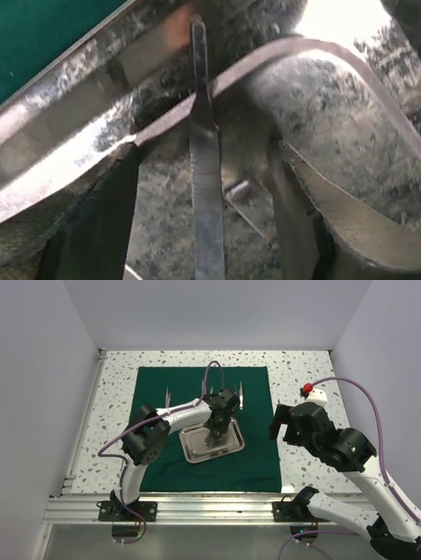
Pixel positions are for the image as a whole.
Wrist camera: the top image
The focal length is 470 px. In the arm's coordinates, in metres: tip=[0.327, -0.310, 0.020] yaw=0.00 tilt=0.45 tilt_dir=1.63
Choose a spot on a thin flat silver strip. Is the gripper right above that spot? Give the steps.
Thin flat silver strip: at (204, 177)
Spot straight below the gripper: (205, 146)
Gap right in the image ≈ 0.000 m
Gap up in the image ≈ -0.012 m
Image right, in the arm's axes = (cos(yaw), sin(yaw)) = (cos(0.00), sin(0.00)) = (1.000, 0.000)
Image up, in the arm's axes = (-sin(yaw), cos(yaw)) = (0.000, 1.000)
Move = gap right × image right + gap up × image up = 0.000 × (1.000, 0.000) + (-0.012) × (0.000, 1.000) = (0.000, -0.012) m
Target = tip + move = (0.327, -0.310) + (0.000, -0.012) = (0.327, -0.322) m
Length of the move = √(0.000² + (-0.012)²) = 0.012 m
Lined up (within 0.02 m)? 0.012 < 0.02, so yes
